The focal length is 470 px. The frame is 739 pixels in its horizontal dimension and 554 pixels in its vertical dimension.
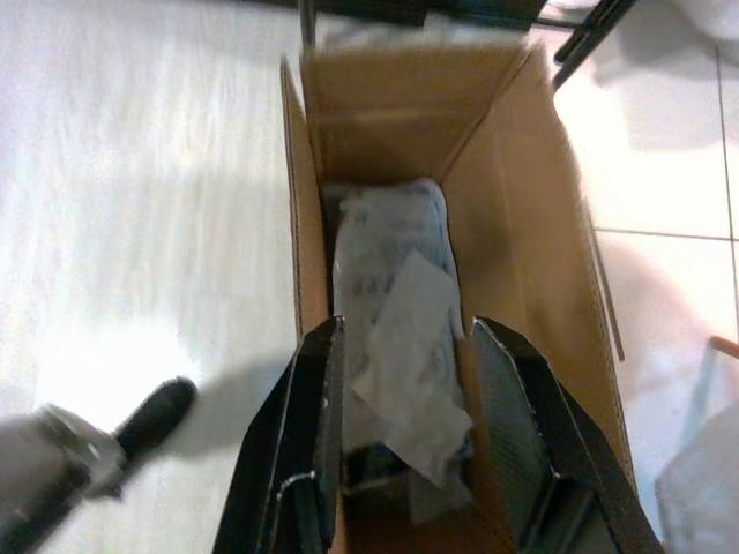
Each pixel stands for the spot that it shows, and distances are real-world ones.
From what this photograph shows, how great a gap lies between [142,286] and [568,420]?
70.9 cm

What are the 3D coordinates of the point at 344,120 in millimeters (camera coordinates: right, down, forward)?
(-21, -136, 420)

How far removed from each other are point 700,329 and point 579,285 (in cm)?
60.2

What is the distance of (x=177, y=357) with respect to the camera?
2.203ft

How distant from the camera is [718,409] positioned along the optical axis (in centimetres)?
73.9

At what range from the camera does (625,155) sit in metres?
0.817

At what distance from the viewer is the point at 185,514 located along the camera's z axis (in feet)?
2.083

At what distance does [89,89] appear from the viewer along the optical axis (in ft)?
2.405

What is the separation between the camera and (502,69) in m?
0.358

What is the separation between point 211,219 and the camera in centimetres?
71.3

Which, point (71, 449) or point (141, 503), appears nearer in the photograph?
point (71, 449)

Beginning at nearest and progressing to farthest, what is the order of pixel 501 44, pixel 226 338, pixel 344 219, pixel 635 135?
pixel 501 44 → pixel 344 219 → pixel 226 338 → pixel 635 135

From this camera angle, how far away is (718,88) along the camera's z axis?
847 mm

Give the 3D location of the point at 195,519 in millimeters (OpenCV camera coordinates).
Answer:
(-232, 332, 634)

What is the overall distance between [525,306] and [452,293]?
18.7 cm

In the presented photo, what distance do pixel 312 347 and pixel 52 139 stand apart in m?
0.810

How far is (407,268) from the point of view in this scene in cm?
59.6

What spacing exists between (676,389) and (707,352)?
83mm

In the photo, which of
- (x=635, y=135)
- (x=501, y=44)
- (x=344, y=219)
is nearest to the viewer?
(x=501, y=44)

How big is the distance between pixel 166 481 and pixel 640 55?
104.6cm

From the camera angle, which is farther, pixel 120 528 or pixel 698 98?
pixel 698 98

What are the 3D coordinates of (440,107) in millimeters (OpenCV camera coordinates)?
(63, -145, 411)

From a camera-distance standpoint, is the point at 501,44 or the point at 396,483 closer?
the point at 501,44
